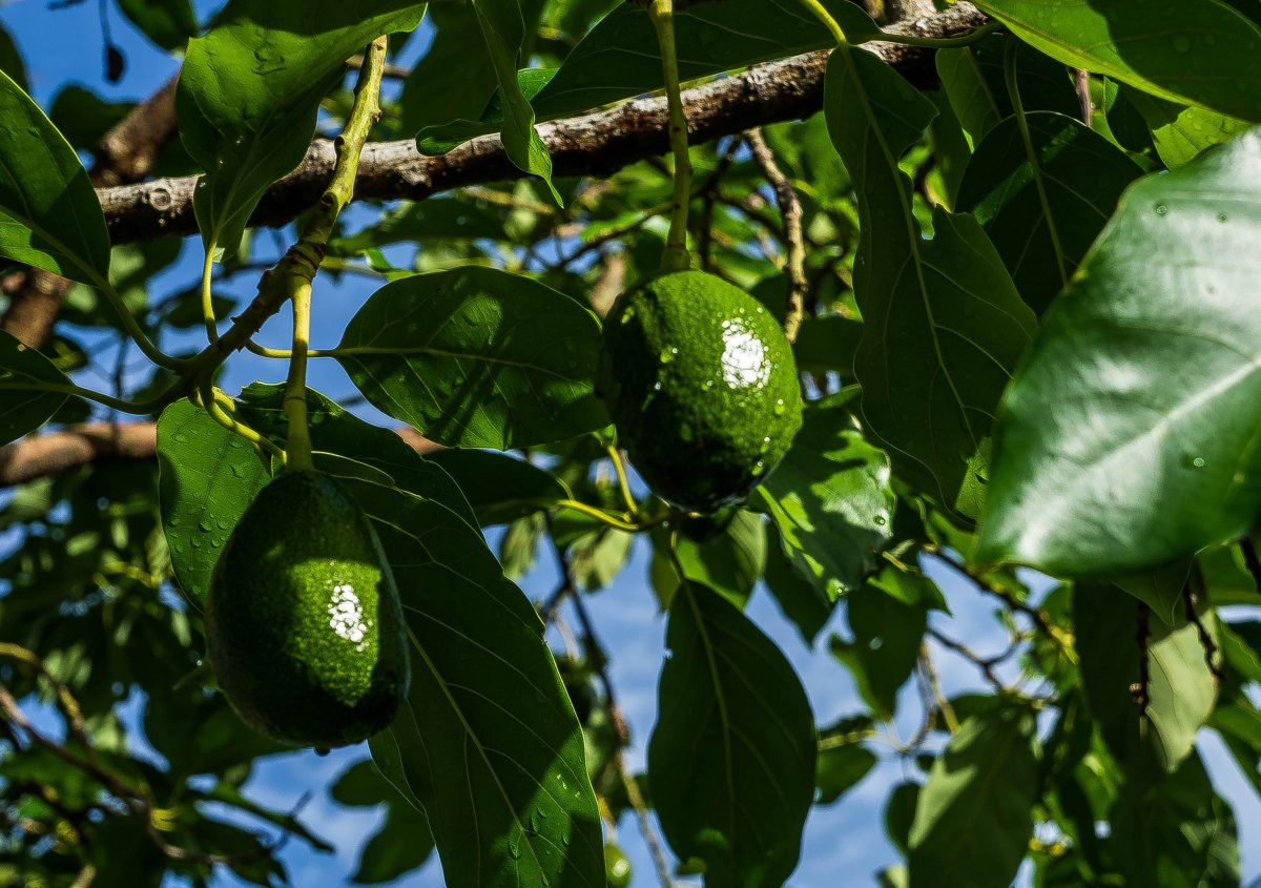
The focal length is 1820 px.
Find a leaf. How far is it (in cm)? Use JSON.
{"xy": [922, 296], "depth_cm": 72.0}
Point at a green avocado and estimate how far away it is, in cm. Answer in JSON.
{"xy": [307, 617], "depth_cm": 58.7}
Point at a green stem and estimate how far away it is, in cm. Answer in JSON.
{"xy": [297, 385], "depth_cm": 64.2}
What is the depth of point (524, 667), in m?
0.709
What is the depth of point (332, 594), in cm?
59.5
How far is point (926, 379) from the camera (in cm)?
71.4
